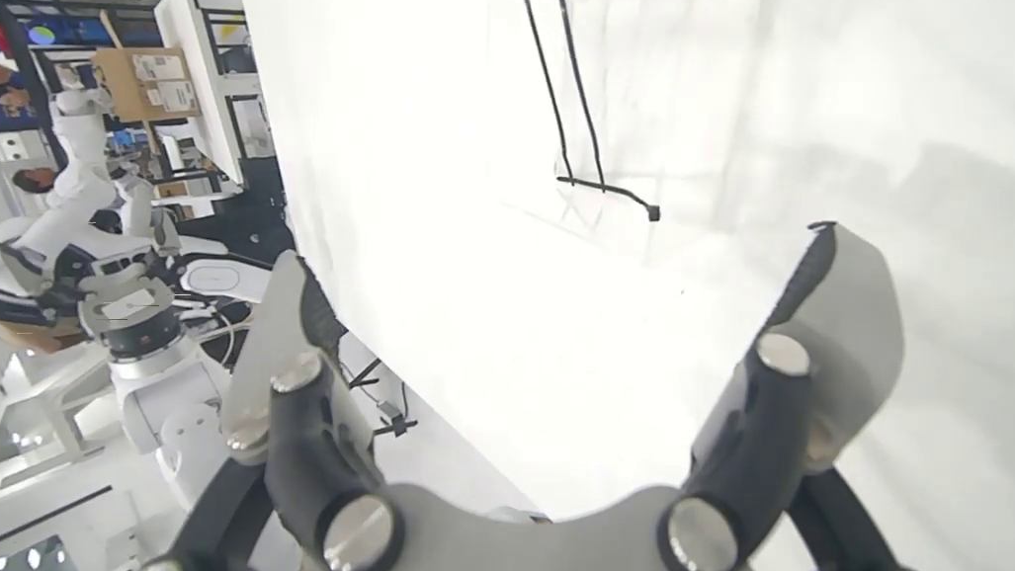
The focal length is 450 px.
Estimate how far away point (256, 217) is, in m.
2.194
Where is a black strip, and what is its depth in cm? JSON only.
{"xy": [92, 496], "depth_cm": 393.9}
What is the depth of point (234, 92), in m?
1.365
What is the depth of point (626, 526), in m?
0.061
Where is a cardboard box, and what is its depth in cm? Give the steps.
Position in the image: (149, 83)
Edges: (145, 48), (145, 121)
Size in pixels = 121 - 48 = 73 px
Real size ≈ 23.1 cm
Distance from the camera = focal length · real size / size in pixels = 450 · 23.1 / 73 = 142.4 cm
